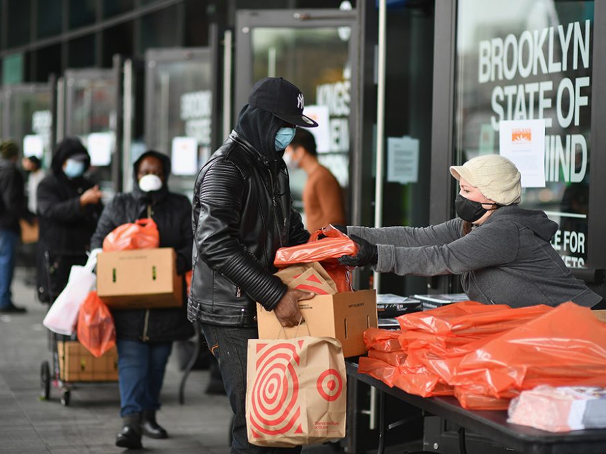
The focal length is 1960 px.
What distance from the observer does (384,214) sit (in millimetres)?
12487

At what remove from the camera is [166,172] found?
40.1ft

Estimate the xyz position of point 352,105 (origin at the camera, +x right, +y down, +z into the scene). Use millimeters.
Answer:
(309, -751, 12143)

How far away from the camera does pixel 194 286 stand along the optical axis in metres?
8.04

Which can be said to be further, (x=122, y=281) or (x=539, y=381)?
(x=122, y=281)

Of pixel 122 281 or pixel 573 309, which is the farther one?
pixel 122 281

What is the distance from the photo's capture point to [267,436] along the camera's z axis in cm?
688

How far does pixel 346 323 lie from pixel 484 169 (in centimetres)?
79

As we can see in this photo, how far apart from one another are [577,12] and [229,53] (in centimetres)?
541

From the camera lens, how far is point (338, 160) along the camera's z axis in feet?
50.9

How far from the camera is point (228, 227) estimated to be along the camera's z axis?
7.57 metres

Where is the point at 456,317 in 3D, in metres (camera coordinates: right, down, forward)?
(0.52, 0.31, 6.66)

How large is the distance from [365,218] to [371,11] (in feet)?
4.06

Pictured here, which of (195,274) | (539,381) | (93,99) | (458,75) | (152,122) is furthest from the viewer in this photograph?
(93,99)

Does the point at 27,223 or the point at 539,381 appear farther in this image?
the point at 27,223

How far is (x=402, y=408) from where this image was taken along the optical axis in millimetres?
12347

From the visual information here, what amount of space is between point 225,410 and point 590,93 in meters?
5.74

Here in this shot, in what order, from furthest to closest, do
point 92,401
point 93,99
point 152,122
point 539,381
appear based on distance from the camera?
point 93,99 → point 152,122 → point 92,401 → point 539,381

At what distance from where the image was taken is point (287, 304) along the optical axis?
7265mm

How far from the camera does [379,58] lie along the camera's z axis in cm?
1149

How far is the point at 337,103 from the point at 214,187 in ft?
25.3

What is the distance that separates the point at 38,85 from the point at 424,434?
2268 centimetres

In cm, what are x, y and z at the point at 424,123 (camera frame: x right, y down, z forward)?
(81, -69, 1315)
